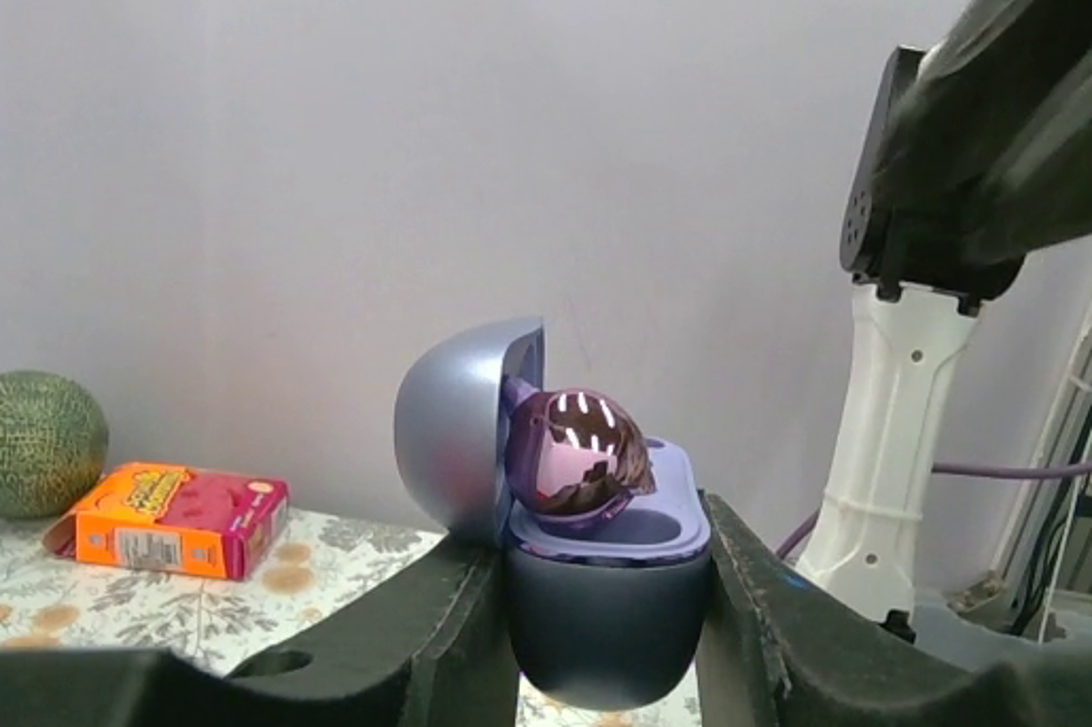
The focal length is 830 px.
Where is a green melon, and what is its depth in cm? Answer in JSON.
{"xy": [28, 427], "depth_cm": 64.9}
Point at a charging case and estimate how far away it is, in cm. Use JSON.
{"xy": [607, 600], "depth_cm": 10.1}
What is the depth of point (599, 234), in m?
0.73
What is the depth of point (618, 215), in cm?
72.4
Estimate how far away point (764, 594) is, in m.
0.10
